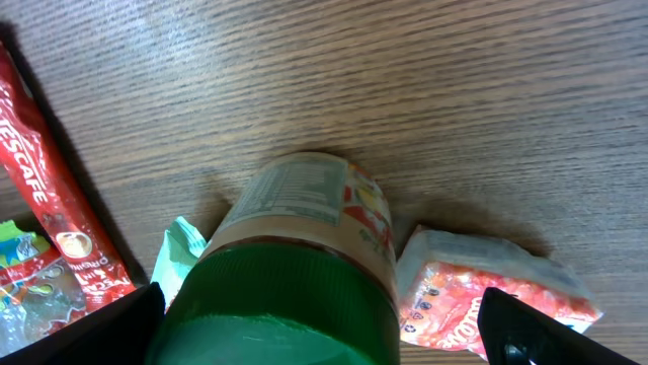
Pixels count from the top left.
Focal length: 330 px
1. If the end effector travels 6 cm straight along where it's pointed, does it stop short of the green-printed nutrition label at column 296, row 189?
No
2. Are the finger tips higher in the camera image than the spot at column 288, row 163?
No
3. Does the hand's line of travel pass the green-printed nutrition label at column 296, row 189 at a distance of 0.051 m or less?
Yes
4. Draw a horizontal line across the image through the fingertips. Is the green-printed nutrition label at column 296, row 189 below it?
No
